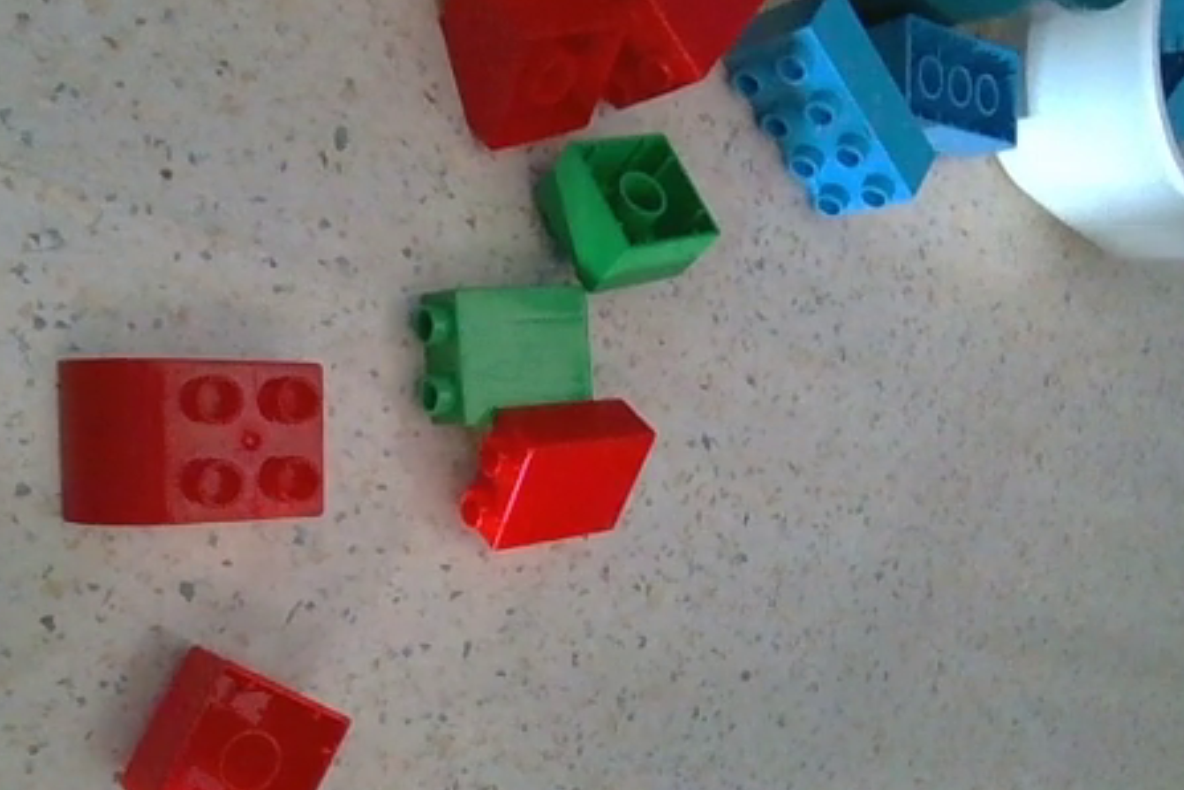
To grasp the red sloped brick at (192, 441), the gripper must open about 31 millimeters.
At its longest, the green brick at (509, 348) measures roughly 42 millimeters.
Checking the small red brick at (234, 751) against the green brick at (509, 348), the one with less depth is the small red brick.
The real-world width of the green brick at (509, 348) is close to 28 millimeters.
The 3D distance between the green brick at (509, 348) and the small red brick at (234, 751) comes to 107 millimeters.
